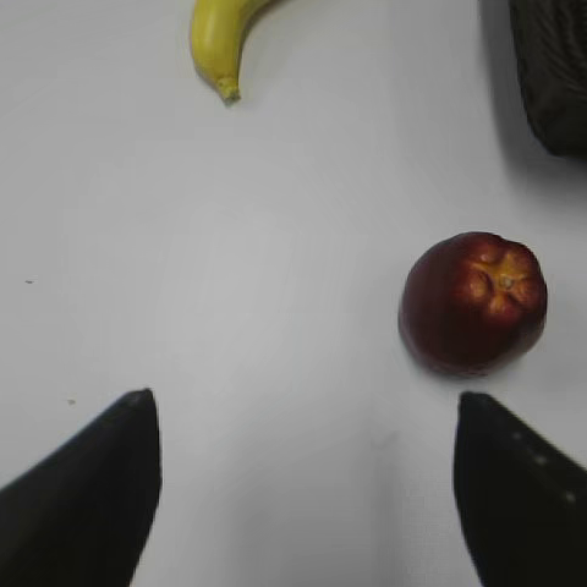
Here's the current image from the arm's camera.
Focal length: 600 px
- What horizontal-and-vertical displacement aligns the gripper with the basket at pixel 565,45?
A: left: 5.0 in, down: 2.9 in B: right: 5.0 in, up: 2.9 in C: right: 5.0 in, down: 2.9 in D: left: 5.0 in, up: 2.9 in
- B
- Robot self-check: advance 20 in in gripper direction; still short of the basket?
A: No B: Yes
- A
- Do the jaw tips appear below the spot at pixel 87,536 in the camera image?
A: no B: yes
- A
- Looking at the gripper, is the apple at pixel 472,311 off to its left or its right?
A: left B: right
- B
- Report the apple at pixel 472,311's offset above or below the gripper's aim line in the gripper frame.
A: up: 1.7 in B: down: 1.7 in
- B
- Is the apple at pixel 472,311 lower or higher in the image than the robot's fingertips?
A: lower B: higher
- B
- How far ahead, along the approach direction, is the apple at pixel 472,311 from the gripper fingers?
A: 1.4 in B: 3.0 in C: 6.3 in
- C
